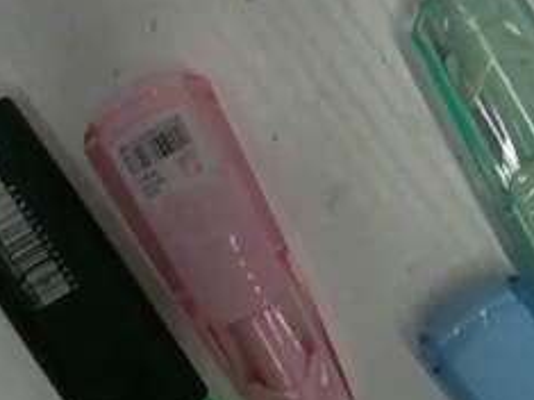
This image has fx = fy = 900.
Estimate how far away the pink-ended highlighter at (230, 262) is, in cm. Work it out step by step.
Real size: about 2.4 cm
Edge pixels: (174, 291), (282, 237)
Apparent size = sqrt((282 - 174)^2 + (291 - 237)^2) = 121 px
Depth = focal length * real size / apparent size = 900 * 2.4 / 121 = 17.9 cm
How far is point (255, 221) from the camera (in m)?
0.17
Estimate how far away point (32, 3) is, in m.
0.17
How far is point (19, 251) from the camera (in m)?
0.17
